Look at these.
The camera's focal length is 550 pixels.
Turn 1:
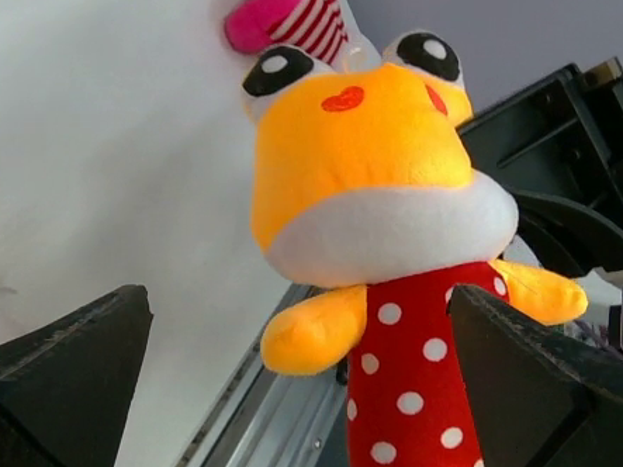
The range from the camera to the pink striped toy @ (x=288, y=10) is 45 cm.
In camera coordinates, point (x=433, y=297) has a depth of 19 cm.
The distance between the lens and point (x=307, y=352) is 18 cm.
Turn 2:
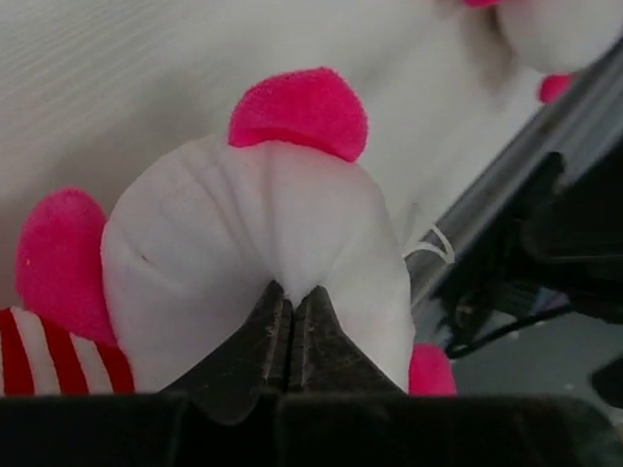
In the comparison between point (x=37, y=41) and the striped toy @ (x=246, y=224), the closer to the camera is the striped toy @ (x=246, y=224).
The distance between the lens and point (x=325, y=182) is 14 cm.
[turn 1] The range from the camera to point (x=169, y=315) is 38 cm.
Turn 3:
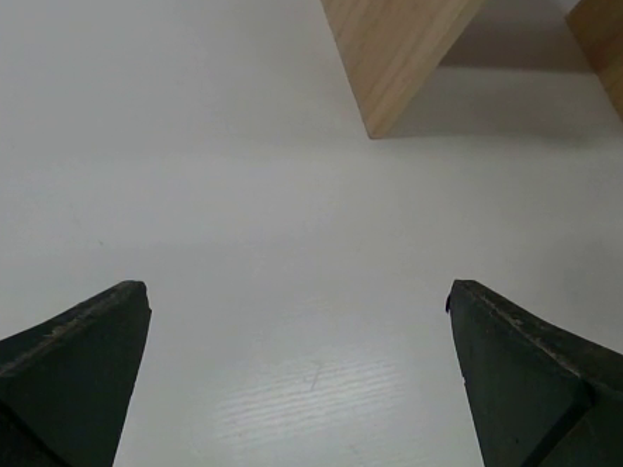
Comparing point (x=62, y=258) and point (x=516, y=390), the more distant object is point (x=62, y=258).
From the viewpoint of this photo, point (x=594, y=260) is 57 cm away.
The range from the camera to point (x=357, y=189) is 50 cm.
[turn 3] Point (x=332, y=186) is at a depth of 50 cm.
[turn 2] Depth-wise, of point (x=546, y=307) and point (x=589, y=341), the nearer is point (x=546, y=307).
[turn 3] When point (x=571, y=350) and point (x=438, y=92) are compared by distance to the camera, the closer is point (x=571, y=350).
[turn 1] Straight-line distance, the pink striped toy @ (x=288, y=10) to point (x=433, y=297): 34 cm.
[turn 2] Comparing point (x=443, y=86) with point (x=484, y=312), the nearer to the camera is point (x=443, y=86).
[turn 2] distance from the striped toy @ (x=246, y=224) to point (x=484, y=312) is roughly 38 cm
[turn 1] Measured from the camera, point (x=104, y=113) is 36 cm away.
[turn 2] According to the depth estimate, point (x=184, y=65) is 25 cm from the camera.
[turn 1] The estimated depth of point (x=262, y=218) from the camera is 20 cm.
